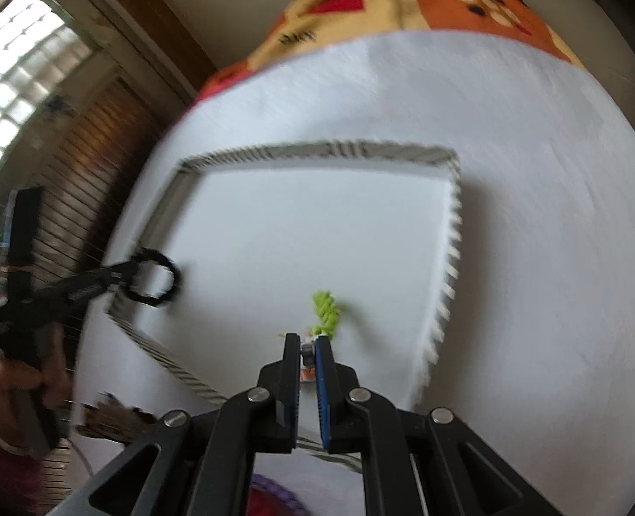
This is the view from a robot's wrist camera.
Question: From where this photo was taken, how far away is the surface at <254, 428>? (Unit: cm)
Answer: Around 6.3cm.

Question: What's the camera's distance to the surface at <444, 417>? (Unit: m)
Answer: That's 0.062m.

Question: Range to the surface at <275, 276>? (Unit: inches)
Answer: About 8.7in.

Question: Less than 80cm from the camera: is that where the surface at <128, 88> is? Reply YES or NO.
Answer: YES

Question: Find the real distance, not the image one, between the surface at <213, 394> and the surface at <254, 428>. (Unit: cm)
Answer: Somewhere around 13.6cm.

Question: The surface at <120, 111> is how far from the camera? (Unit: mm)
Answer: 411mm or so.

